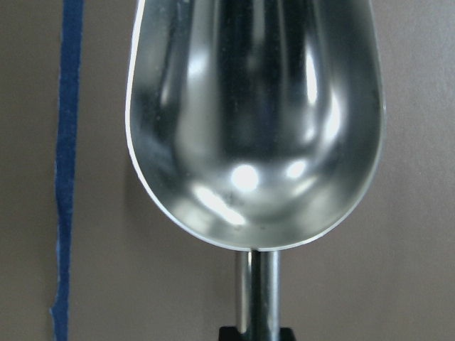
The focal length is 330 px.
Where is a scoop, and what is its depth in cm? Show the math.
Position in the image: (254, 103)
Edges: (136, 170), (374, 170)
Apparent size = 374 - 136 = 238 px
Real size: about 9.7 cm
Distance from the camera = focal length * real size / apparent size = 330 * 9.7 / 238 = 13.4 cm
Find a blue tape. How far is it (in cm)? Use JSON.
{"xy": [72, 30], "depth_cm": 16.5}
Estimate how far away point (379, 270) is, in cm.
20.4
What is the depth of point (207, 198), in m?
0.13
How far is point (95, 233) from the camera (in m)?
0.18
